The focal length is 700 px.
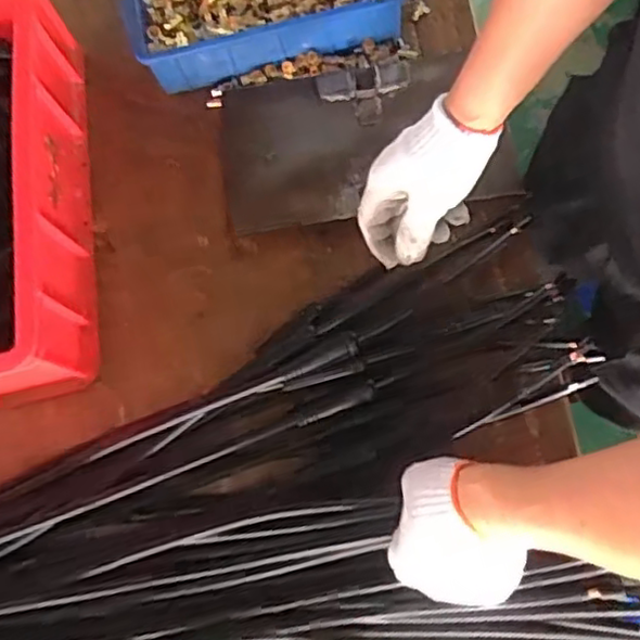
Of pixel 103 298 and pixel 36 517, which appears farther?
pixel 103 298

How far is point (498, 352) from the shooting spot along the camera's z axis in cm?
66.6

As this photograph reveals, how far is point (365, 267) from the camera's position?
0.705m

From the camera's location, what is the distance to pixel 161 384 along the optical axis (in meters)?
0.714

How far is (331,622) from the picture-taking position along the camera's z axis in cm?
62.6

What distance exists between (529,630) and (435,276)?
0.983 ft

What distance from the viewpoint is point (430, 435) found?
0.651 meters

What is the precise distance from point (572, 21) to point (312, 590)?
488 millimetres

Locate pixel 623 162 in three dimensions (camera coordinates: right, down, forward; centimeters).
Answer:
(20.6, -10.7, 44.6)

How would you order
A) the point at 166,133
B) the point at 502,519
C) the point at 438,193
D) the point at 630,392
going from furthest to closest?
the point at 166,133 → the point at 630,392 → the point at 438,193 → the point at 502,519

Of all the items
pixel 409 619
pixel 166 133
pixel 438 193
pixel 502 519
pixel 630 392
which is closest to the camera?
pixel 502 519

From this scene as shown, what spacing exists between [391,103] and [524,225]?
195 millimetres

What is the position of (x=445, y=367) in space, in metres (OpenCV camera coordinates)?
(0.118, 0.038, 0.663)

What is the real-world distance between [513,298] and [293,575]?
30.2 centimetres

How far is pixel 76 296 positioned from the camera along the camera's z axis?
696 mm

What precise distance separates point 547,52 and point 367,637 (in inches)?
18.87

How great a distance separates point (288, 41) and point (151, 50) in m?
0.141

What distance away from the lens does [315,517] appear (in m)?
0.627

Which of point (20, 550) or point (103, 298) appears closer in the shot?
point (20, 550)

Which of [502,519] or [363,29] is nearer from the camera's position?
[502,519]

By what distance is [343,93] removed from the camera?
0.736 metres

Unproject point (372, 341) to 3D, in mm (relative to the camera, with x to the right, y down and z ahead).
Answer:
(51, 13, 656)

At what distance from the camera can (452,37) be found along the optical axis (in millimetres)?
749
